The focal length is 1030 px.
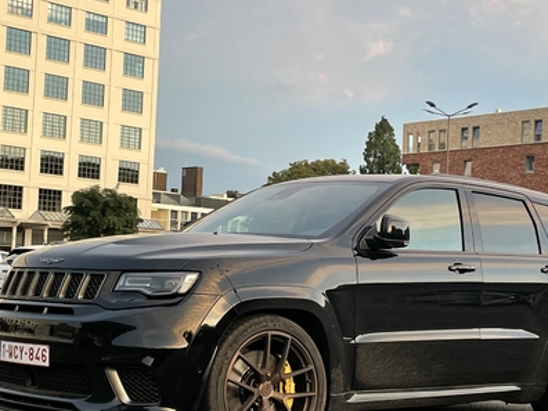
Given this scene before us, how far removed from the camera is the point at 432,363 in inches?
252

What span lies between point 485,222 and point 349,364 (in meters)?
1.75

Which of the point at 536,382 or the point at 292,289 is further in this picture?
the point at 536,382

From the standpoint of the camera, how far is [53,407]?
214 inches

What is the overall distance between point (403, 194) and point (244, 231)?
1057mm

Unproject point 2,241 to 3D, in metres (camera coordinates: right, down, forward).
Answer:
(-20.38, 2.71, 77.67)

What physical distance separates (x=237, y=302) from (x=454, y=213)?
2101 millimetres

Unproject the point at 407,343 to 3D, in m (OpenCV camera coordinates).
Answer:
(0.81, 0.84, 6.26)

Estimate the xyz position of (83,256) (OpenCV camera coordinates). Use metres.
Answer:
(-1.04, 0.28, 5.64)

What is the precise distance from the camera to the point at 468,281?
6666 mm

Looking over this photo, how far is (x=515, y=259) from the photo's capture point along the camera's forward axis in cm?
711

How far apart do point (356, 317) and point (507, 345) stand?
1407 millimetres

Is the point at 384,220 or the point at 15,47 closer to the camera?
the point at 384,220

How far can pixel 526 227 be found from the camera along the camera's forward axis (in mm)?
7452

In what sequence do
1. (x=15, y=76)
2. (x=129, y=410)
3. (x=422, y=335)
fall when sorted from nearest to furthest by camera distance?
(x=129, y=410), (x=422, y=335), (x=15, y=76)

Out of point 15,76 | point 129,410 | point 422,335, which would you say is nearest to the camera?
point 129,410

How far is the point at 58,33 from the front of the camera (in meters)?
79.6

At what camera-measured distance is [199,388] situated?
532 centimetres

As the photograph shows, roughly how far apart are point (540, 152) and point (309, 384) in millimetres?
74406

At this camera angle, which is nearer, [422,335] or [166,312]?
[166,312]

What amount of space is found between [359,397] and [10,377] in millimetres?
1996

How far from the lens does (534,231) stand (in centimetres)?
750

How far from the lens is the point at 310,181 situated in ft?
23.6
